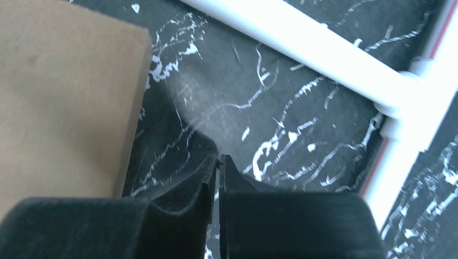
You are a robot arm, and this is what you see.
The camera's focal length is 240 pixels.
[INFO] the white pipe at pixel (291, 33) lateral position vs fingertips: right by 4.5 cm
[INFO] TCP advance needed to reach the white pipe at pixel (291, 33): 4.8 cm
